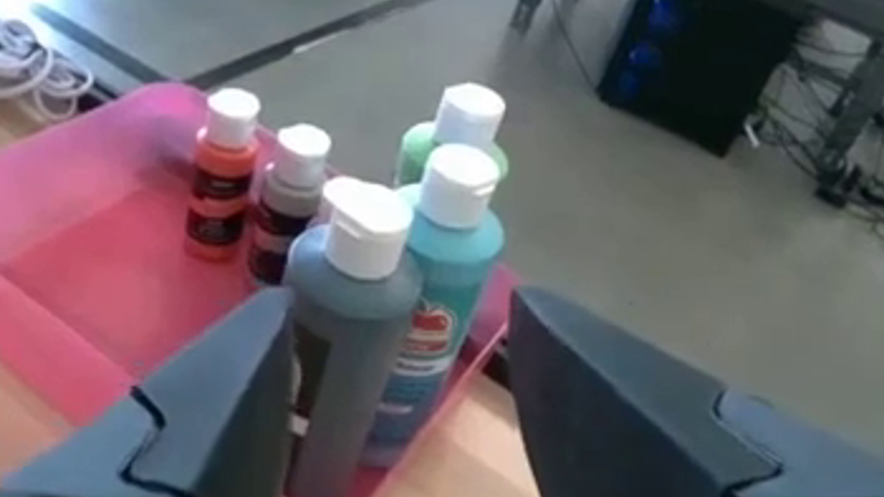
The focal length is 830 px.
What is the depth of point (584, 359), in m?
0.085
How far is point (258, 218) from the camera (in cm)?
44.5
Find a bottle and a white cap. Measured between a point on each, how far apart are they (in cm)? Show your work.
Bottle: at (455, 240), depth ≈ 31.5 cm
White cap: at (372, 215), depth ≈ 27.6 cm
Difference in the image plane ≈ 3.5 cm
Depth difference = 31.5 - 27.6 = 3.9 cm
Straight-line distance = sqrt(difference in the image plane^2 + depth difference^2) = sqrt(3.5^2 + 3.9^2) = 5.2 cm
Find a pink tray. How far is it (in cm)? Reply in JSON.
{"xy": [74, 286], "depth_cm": 44.2}
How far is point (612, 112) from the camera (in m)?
2.690
